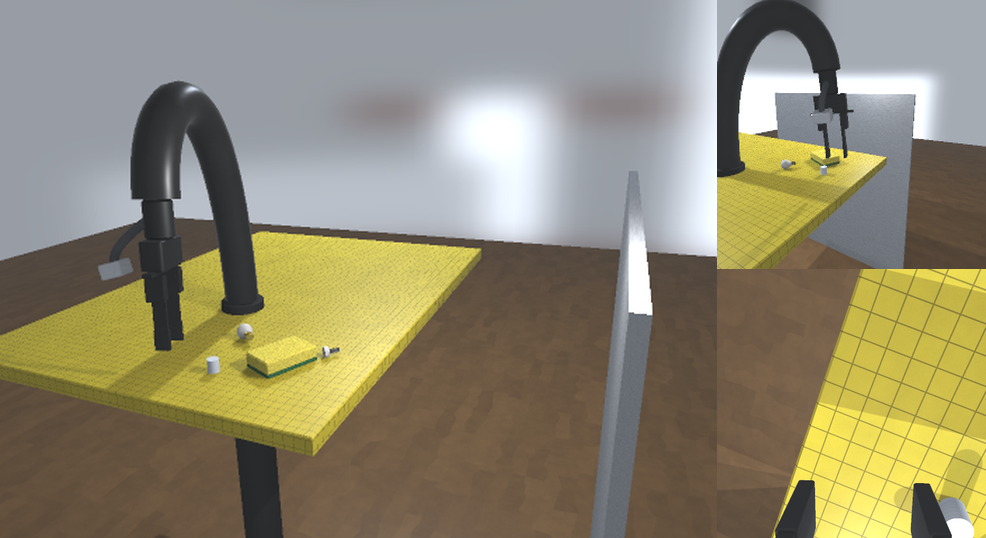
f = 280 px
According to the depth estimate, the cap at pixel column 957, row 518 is seventeen centimetres from the camera.
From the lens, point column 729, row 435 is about one hundred twenty-six centimetres away.
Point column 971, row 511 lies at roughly nineteen centimetres from the camera.
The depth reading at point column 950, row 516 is seventeen centimetres.
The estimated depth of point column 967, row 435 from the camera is eighteen centimetres.
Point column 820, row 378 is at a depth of one hundred thirteen centimetres.
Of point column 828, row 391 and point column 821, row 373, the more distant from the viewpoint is point column 821, row 373.
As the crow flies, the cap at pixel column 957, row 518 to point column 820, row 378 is one hundred centimetres.
